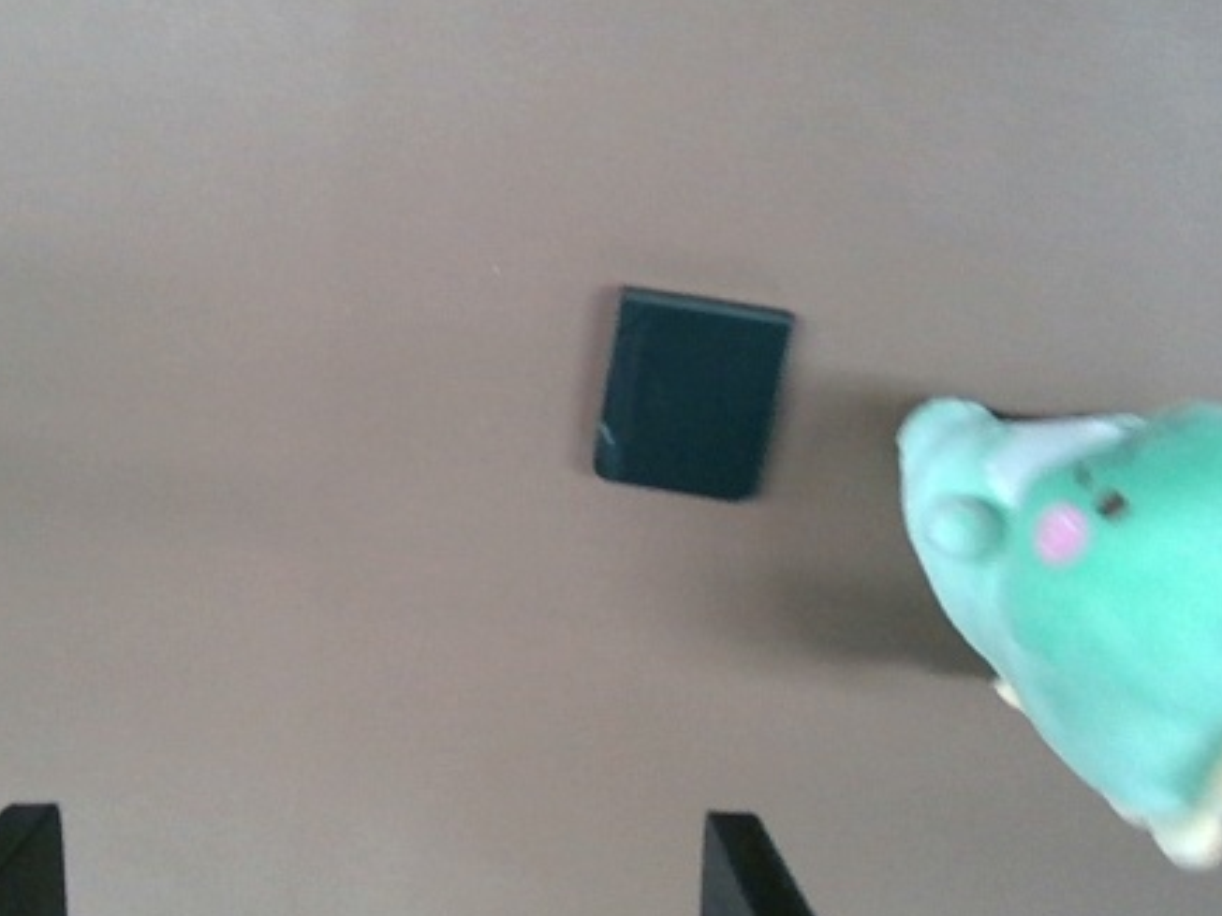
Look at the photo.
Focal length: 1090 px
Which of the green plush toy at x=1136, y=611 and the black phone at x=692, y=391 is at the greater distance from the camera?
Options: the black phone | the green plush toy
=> the black phone
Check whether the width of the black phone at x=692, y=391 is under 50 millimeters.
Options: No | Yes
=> No
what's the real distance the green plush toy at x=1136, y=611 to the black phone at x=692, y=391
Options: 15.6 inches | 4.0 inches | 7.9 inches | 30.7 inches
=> 7.9 inches
